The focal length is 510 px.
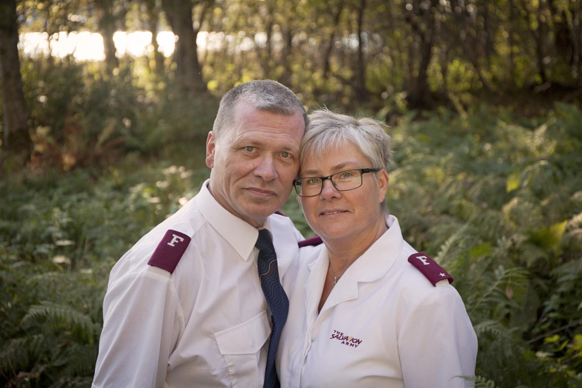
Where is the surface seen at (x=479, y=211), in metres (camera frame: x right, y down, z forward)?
(1.98, 0.18, 5.35)

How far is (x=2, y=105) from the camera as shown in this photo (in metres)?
9.64

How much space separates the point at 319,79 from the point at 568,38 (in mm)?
6919

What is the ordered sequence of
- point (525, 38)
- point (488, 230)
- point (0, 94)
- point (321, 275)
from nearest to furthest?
point (321, 275) → point (488, 230) → point (0, 94) → point (525, 38)

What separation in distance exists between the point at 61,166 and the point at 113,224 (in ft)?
12.4

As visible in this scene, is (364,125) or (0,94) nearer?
(364,125)

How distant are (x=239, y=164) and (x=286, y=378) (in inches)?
44.8

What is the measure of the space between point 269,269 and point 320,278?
0.97 feet

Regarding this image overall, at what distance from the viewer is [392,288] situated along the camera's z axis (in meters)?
2.47

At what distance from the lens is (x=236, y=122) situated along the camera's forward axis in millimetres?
2727

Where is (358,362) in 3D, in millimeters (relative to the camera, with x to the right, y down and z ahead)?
(313, 786, 2377)

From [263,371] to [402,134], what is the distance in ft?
26.6

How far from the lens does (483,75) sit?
13.8m

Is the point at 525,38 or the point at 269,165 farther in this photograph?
the point at 525,38

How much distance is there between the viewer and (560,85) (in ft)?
41.2

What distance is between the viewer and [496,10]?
1298 cm

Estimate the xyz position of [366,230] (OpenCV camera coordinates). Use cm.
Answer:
(41, 20, 274)

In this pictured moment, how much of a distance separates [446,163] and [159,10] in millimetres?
9148

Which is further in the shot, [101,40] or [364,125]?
[101,40]

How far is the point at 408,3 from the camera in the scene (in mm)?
13430

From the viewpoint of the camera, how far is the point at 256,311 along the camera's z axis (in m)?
2.70

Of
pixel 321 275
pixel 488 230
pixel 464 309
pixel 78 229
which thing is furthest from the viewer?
pixel 78 229

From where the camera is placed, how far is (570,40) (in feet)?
40.9
